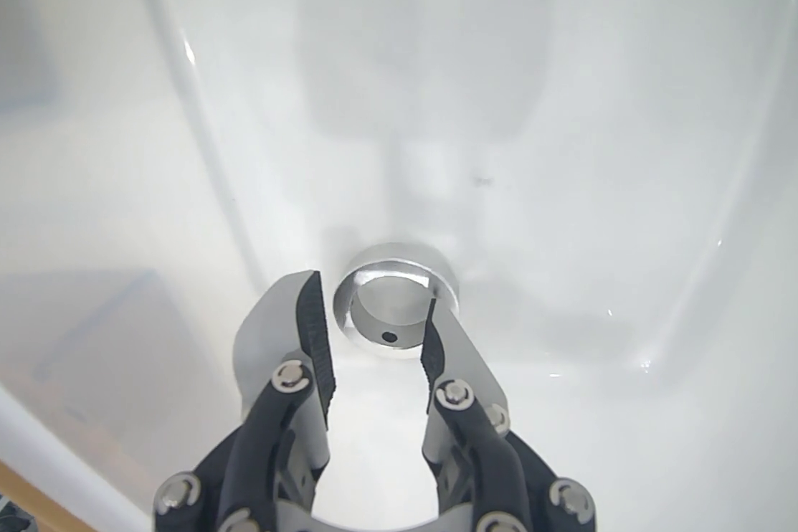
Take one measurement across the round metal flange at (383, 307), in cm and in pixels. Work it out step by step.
Real span: about 5.1 cm
Opposite edges: (352, 341), (437, 253)
Span in pixels = sqrt((437 - 352)^2 + (341 - 253)^2) = 122 px
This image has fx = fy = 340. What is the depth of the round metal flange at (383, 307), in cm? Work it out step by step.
Distance from the camera = focal length * real span / span in pixels = 340 * 5.1 / 122 = 14.2 cm
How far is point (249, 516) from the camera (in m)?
0.061
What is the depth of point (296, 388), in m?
0.086
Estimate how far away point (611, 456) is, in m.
0.190
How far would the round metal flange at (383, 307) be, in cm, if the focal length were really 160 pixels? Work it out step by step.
Distance from the camera = focal length * real span / span in pixels = 160 * 5.1 / 122 = 6.7 cm
